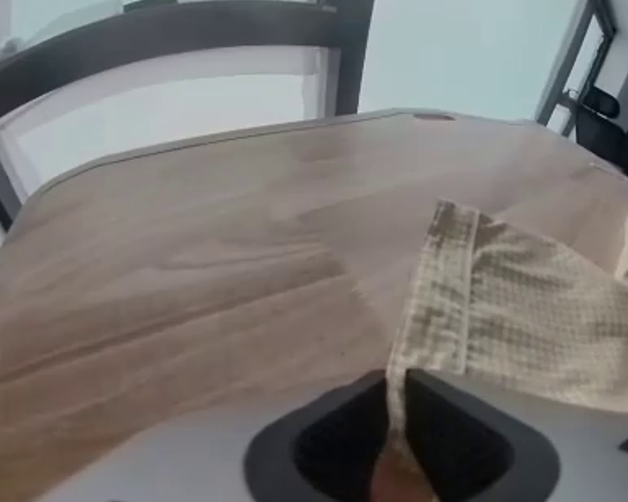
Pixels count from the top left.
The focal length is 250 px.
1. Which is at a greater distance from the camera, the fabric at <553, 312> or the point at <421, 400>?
The farther one is the fabric at <553, 312>.
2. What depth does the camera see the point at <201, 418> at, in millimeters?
That's 115 mm.
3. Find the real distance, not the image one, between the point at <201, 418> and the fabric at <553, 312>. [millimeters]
About 228 mm apart.
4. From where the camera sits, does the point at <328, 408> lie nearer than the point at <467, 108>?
Yes.
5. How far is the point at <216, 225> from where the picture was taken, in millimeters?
The point at <216, 225> sits about 189 mm away.
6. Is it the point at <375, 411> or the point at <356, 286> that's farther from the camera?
The point at <356, 286> is the farther one.
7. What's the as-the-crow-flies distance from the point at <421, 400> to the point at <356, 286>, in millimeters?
I'd say 77 mm.
